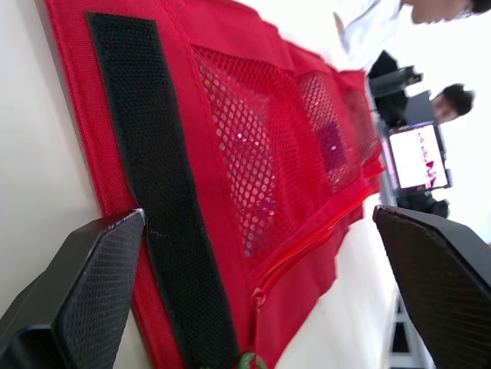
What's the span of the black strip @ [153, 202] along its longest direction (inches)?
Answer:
4.5 inches
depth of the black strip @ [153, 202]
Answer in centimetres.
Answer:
10.7 centimetres
